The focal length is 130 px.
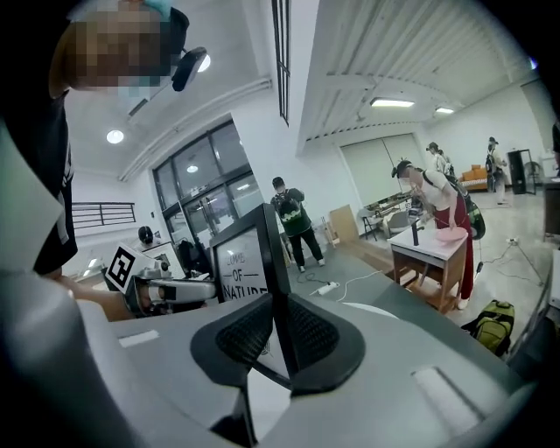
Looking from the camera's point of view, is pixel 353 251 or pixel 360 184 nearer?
pixel 353 251

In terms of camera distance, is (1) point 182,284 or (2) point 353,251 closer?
(1) point 182,284

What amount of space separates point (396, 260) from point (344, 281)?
27.24 inches

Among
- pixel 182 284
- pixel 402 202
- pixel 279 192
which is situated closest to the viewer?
pixel 182 284

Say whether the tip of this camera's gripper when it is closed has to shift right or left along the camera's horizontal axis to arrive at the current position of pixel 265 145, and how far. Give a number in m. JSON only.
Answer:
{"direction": "left", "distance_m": 0.375}

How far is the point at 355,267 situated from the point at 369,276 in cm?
33.8

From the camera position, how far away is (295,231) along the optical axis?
2.199 meters

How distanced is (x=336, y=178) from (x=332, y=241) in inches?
65.45

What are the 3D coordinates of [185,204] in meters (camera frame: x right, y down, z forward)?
(-2.962, -0.712, 3.630)

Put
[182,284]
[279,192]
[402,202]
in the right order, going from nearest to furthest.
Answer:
1. [182,284]
2. [279,192]
3. [402,202]

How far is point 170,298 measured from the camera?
152 millimetres

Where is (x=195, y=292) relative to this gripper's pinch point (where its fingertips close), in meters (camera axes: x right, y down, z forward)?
(-0.126, 0.051, 0.069)

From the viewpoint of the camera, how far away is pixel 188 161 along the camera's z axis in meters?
3.533

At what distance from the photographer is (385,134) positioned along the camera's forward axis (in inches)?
117.27

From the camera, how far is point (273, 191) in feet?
10.752

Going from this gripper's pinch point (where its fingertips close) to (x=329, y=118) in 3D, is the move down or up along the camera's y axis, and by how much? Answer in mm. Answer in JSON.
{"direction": "up", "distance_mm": 2330}

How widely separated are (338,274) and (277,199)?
4.712 feet

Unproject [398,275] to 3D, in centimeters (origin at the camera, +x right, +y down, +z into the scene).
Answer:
(123.1, 50.3, 105.9)

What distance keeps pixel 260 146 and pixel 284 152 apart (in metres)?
0.674

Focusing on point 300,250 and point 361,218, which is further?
point 361,218

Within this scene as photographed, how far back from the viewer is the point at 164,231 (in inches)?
140.41

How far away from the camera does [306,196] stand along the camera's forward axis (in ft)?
10.633

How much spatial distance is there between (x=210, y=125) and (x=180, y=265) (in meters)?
4.120

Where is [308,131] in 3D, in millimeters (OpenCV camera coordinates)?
(547, -1843, 2210)

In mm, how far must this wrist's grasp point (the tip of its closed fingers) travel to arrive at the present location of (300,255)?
2336

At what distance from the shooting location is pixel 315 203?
10.653 feet

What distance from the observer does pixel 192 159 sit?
352.2 centimetres
